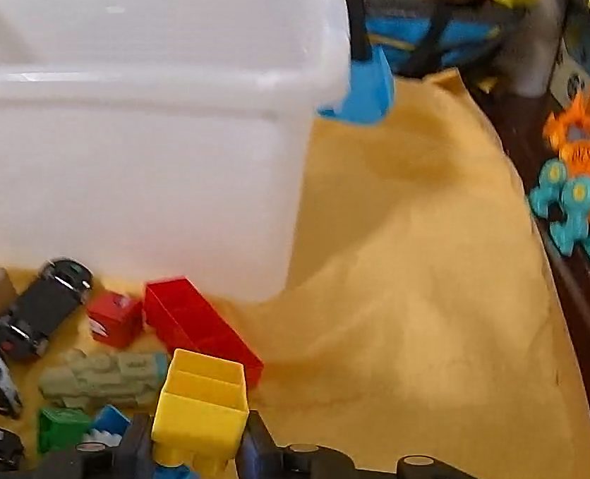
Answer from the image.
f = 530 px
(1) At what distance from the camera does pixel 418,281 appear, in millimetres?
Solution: Approximately 286 mm.
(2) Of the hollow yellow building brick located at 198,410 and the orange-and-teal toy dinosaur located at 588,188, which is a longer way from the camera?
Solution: The orange-and-teal toy dinosaur.
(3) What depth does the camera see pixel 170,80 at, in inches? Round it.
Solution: Approximately 7 in.
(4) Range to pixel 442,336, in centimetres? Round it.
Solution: Approximately 26 cm.
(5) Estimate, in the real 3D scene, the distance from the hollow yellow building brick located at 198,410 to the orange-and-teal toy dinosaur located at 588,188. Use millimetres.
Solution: Approximately 337 mm.
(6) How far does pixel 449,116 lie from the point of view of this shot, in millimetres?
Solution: Approximately 412 mm.
